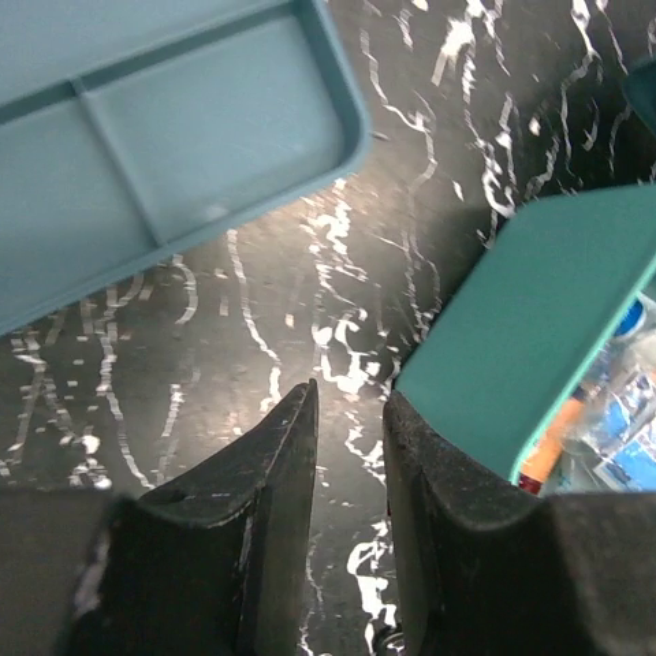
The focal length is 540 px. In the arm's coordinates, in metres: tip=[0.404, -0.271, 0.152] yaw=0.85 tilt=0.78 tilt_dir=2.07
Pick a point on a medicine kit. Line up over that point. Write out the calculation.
Medicine kit: at (570, 315)
Spot straight below the gripper: (268, 332)
Error right in the image ≈ 0.098 m
Error up in the image ≈ 0.018 m
Image right, in the arm's axes = (cos(yaw), sin(yaw)) = (cos(0.85), sin(0.85)) = (0.660, 0.751)
Image up, in the arm's axes = (-sin(yaw), cos(yaw)) = (-0.751, 0.660)
Move = error right × image right + error up × image up = 0.098 × (0.660, 0.751) + 0.018 × (-0.751, 0.660) = (0.051, 0.085) m
New position = tip + move = (0.404, -0.271) + (0.051, 0.085) = (0.455, -0.186) m
Length of the move = √(0.051² + 0.085²) = 0.099 m
Lined up already (within 0.02 m)? 0.099 ≥ 0.02, so no
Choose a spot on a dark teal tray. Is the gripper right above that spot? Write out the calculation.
Dark teal tray: at (133, 137)
Spot straight below the gripper: (268, 332)
Error right in the image ≈ -0.059 m
Error up in the image ≈ 0.092 m
Image right, in the arm's axes = (cos(yaw), sin(yaw)) = (cos(0.85), sin(0.85)) = (0.660, 0.751)
Image up, in the arm's axes = (-sin(yaw), cos(yaw)) = (-0.751, 0.660)
Move = error right × image right + error up × image up = -0.059 × (0.660, 0.751) + 0.092 × (-0.751, 0.660) = (-0.108, 0.016) m
New position = tip + move = (0.404, -0.271) + (-0.108, 0.016) = (0.296, -0.255) m
Length of the move = √((-0.108)² + 0.016²) = 0.109 m
Lined up (within 0.02 m)? 0.109 ≥ 0.02, so no
